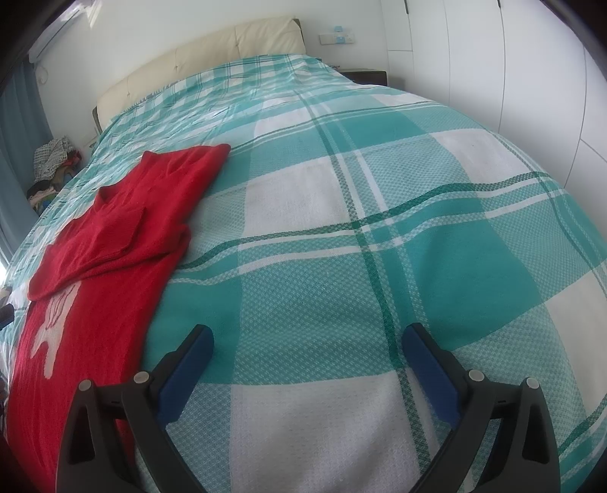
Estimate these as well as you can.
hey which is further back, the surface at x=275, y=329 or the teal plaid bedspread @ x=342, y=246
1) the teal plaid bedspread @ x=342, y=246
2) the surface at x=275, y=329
1)
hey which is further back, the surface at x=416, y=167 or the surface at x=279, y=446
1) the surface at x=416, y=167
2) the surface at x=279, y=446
1)
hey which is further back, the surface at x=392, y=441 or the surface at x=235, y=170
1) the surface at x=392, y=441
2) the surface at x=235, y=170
2)
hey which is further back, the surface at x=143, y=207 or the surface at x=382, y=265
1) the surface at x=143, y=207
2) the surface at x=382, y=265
1)
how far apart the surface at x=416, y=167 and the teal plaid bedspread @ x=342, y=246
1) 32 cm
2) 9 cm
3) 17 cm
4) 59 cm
2)
